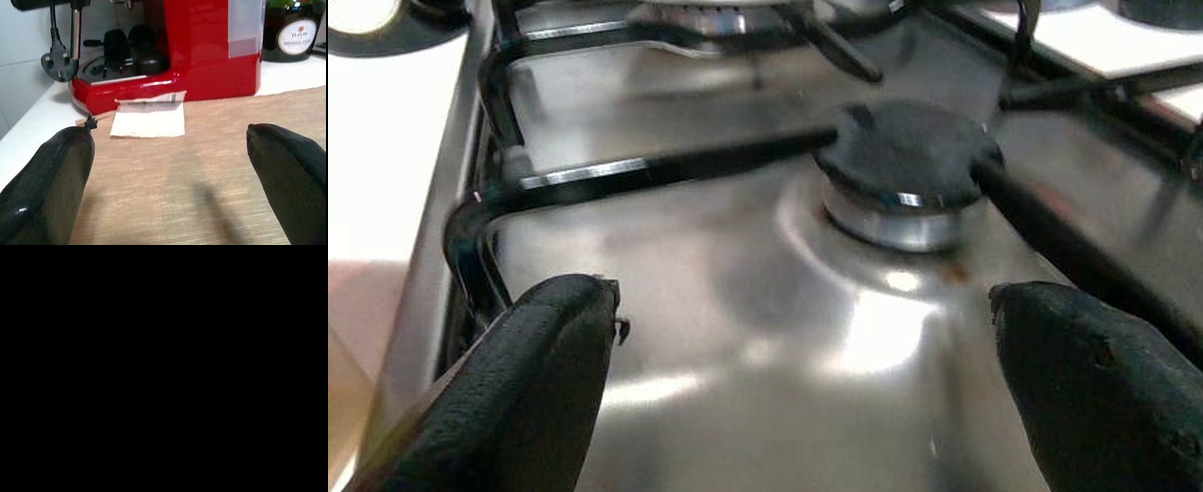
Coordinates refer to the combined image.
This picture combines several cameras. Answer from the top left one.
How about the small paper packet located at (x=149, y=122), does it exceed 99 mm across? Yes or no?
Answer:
no
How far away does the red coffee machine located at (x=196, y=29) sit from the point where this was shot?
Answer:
Its depth is about 269 mm.
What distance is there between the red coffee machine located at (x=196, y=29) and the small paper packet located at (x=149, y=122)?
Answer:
They're about 117 mm apart.
